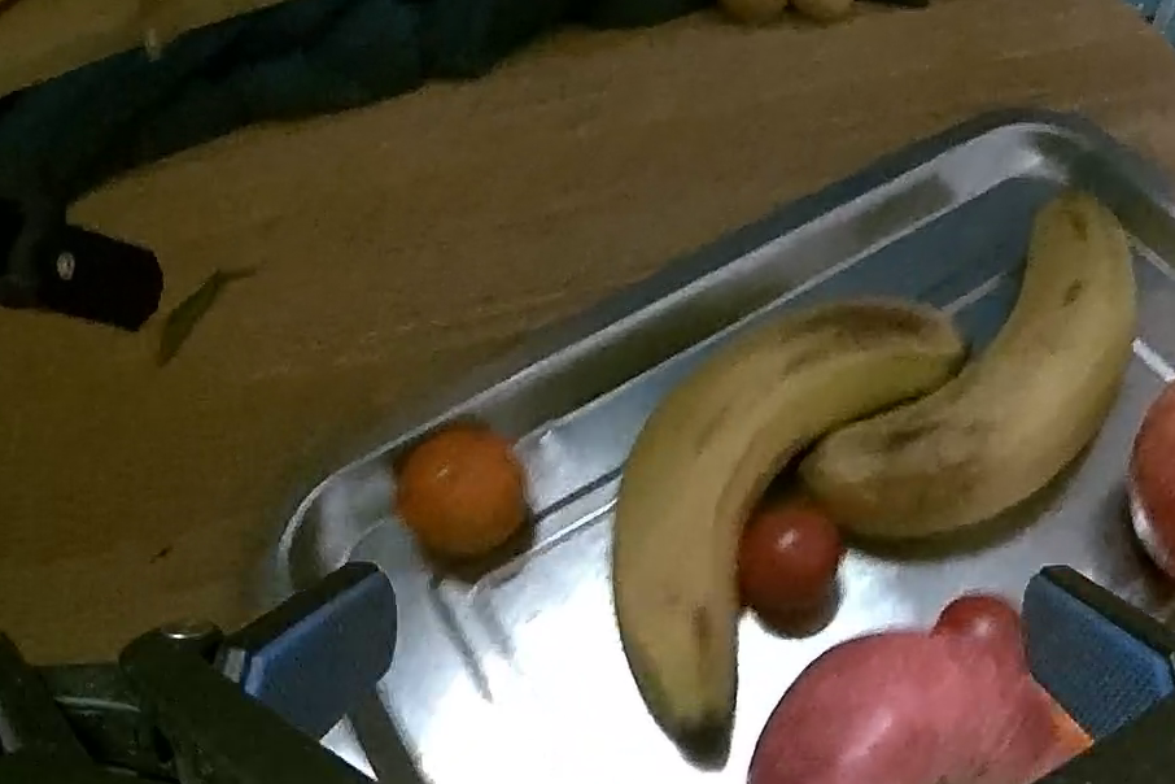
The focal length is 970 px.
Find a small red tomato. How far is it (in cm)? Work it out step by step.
Location: (790, 552)
Endpoints: (790, 502), (790, 619)
Size in pixels = 619 - 502 = 117 px
Real size ≈ 2.8 cm
Depth = focal length * real size / size in pixels = 970 * 2.8 / 117 = 23.2 cm
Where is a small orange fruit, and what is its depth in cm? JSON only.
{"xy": [462, 506], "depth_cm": 23.0}
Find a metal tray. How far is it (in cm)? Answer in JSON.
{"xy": [972, 156], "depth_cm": 31.3}
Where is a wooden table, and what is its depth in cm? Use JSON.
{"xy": [51, 487], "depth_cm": 26.1}
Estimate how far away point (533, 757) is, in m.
0.211
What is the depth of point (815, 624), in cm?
22.9
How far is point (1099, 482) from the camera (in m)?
0.246
